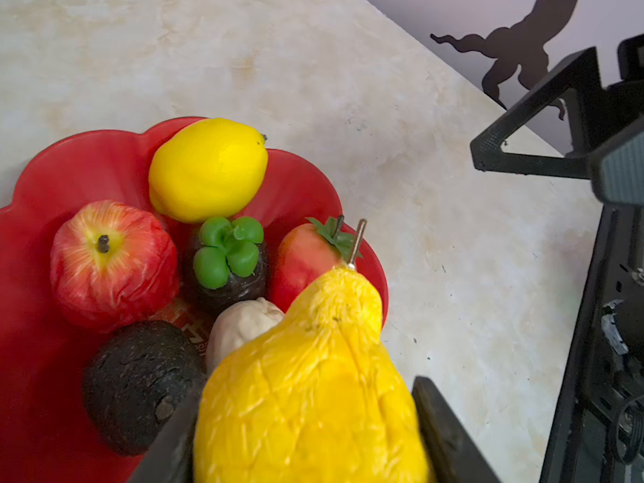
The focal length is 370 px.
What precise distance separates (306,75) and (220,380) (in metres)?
0.427

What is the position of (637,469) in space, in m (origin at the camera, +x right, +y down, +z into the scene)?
(0.254, 0.170, 0.331)

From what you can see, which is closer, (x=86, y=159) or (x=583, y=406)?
(x=86, y=159)

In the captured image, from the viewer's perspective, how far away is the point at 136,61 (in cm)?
35.2

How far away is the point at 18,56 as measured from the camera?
0.998ft

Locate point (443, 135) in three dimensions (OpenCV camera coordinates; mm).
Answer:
(161, -134, 482)

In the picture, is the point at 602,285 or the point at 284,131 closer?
the point at 284,131

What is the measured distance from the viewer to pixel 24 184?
208 millimetres

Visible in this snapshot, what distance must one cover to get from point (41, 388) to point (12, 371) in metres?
0.016

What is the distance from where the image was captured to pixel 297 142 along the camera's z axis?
38.0cm

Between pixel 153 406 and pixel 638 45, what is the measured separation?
28.2 cm

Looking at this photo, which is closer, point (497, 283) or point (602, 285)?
point (497, 283)

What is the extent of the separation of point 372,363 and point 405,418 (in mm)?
11

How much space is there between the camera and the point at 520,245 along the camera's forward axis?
429 mm

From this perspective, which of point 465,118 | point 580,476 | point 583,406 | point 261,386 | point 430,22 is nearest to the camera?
point 261,386

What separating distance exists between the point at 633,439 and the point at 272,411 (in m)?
0.390

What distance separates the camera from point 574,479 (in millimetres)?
310

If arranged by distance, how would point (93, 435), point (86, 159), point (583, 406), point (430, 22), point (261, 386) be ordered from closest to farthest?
point (261, 386), point (93, 435), point (86, 159), point (583, 406), point (430, 22)

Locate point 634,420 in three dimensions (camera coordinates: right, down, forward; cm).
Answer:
(26.4, 13.9, 34.1)

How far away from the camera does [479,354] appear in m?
0.336

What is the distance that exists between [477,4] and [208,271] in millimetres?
607

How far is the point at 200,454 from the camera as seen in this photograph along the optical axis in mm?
73

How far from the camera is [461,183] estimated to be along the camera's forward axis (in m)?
0.446
